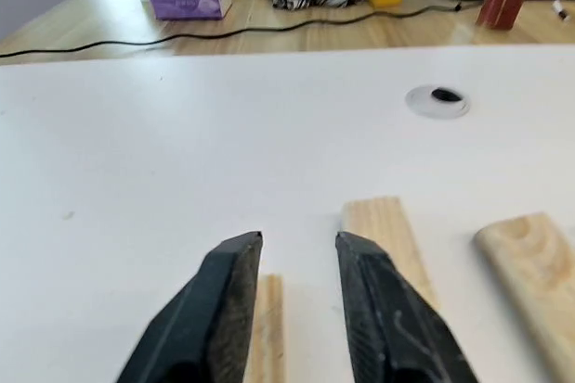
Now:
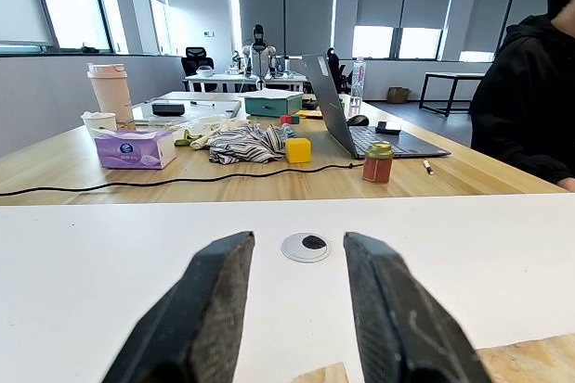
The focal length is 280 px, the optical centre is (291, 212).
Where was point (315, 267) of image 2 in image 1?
[453, 124]
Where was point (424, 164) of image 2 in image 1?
[555, 7]
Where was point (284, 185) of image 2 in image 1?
[377, 33]
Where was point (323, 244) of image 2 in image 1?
[458, 98]
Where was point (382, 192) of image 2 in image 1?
[503, 39]
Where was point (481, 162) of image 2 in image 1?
out of view
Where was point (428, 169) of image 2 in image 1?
[561, 13]
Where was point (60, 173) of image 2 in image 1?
[114, 27]
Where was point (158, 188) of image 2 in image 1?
[228, 40]
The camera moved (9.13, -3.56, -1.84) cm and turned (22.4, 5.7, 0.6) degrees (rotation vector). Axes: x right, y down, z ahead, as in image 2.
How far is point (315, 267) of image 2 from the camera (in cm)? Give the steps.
In image 1: (453, 124)
Lens distortion: small
Corrected for the turn = (453, 124) rotated by (-22.4, -5.7, -0.6) degrees = (411, 236)
Parallax in x = 411 − 315 = 96 px
Pixels from centre = 411 − 291 = 120 px
Depth = (focal length × move right − pixels from centre × move ahead) ÷ parallax = (280 × 9.13 − 120 × (-1.84)) ÷ 96 = (2556.4 − (-220.8)) ÷ 96 = 2777.2 ÷ 96 = 28.9 cm
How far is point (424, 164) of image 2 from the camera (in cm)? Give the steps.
In image 1: (555, 7)
Lens distortion: too large to triangulate
Depth by eye ≈ 62.0 cm
